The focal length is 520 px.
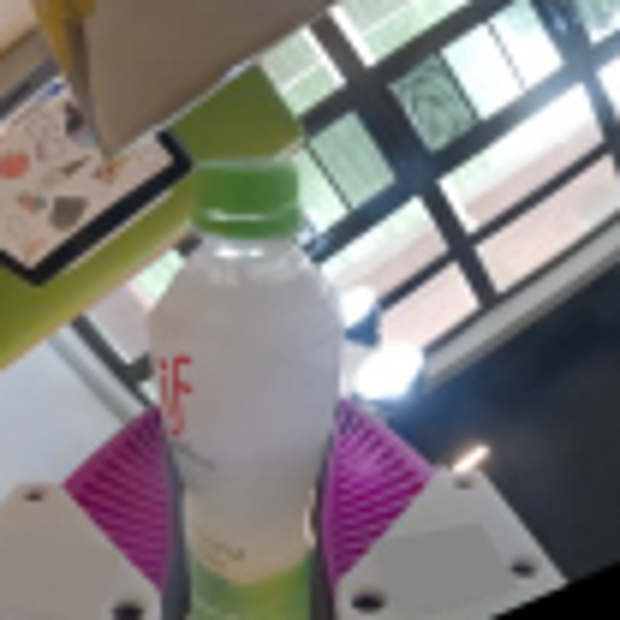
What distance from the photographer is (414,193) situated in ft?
10.21

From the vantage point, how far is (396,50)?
2.75 metres

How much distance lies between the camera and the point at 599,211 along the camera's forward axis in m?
3.27

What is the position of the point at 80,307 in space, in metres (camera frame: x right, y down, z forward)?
(-0.540, 0.008, 1.162)

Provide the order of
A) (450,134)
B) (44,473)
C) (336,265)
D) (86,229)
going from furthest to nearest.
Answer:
(336,265) > (450,134) > (44,473) > (86,229)

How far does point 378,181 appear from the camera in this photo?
307.3 centimetres

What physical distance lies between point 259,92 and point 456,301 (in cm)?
267.3

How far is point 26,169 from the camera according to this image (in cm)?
46.7

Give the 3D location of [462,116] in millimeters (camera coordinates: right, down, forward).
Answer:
(956, -1132, 2936)

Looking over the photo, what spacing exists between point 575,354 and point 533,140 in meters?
1.47

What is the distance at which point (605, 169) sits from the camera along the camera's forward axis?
123.68 inches

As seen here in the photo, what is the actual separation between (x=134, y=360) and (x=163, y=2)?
3.41m

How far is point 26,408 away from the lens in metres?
2.17

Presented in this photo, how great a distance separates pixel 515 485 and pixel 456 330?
3.792 ft

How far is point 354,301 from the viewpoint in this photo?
2.57 m

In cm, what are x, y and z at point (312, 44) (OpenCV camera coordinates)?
(4.6, -150.7, 272.5)

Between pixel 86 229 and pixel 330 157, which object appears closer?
pixel 86 229

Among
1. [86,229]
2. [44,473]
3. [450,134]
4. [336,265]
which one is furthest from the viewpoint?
[336,265]

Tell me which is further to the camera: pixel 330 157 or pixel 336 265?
pixel 336 265

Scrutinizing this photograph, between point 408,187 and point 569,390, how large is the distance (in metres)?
1.75

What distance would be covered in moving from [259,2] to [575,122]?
359.5cm

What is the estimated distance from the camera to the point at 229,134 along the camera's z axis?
107.6 cm

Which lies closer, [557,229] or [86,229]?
[86,229]
